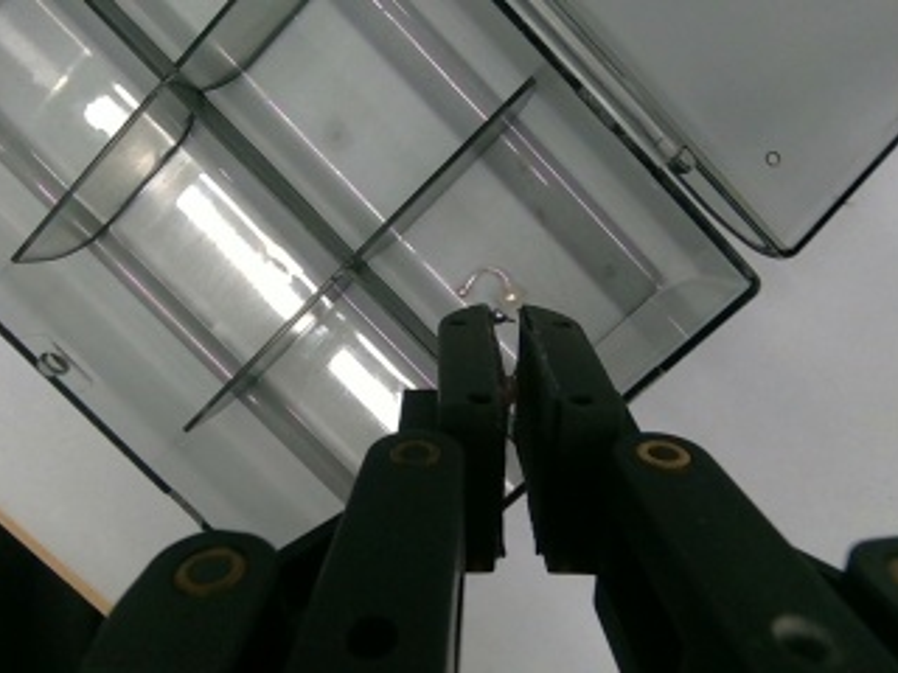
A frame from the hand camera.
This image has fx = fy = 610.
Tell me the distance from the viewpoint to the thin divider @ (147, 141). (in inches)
6in

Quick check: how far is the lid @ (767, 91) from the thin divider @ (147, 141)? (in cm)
16cm

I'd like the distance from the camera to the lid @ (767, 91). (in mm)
150mm

